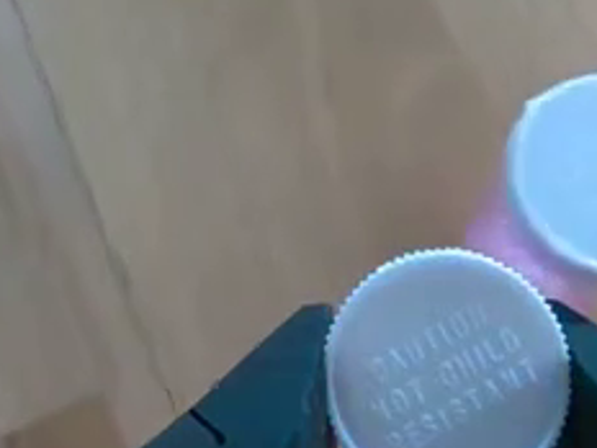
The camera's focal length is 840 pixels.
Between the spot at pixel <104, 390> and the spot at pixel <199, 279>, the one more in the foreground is the spot at pixel <199, 279>.
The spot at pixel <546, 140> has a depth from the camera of 10.0 centimeters.
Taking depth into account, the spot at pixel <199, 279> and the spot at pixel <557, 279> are 7.7 centimeters apart.
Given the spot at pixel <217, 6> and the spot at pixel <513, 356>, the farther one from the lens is the spot at pixel <217, 6>.
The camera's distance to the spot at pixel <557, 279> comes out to 10.1 centimeters.
